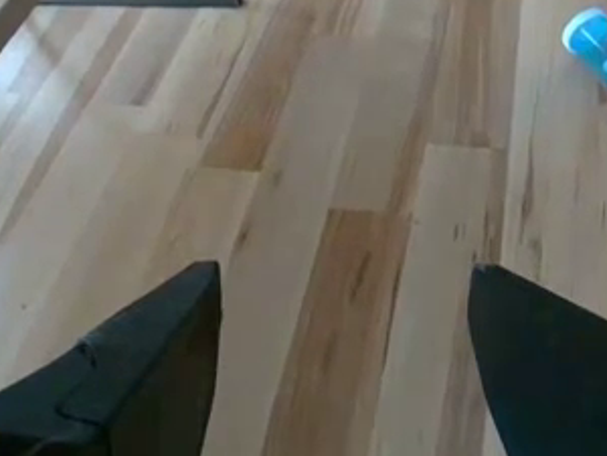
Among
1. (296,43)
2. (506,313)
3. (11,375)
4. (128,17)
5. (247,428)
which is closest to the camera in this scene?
(506,313)

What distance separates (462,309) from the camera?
0.304m

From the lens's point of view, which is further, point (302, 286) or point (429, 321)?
point (302, 286)

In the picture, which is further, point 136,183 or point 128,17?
point 128,17

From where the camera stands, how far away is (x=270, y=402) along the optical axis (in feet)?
0.968

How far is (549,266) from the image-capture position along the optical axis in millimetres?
309

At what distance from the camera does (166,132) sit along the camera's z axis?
1.318 ft

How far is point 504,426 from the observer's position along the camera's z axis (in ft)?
0.313

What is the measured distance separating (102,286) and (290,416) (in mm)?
124

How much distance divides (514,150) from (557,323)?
0.284m

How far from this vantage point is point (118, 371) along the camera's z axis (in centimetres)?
6.9

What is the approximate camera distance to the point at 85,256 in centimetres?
35.8

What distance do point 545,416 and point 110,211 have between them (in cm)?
32.3

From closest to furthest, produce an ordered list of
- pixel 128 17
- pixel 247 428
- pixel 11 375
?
pixel 247 428
pixel 11 375
pixel 128 17

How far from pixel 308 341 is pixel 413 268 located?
0.203 ft

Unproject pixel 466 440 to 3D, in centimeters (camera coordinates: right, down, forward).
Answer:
(6.6, 8.6, 27.2)

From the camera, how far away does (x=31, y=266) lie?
36.0 cm

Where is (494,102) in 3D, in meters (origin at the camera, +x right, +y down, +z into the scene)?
(0.109, -0.072, 0.371)

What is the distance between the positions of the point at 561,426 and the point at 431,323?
22.5 cm

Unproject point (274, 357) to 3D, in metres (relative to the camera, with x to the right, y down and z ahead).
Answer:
(-0.014, 0.059, 0.306)

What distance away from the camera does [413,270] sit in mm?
319

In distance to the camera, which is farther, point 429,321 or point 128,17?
point 128,17

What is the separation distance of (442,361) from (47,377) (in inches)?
9.63
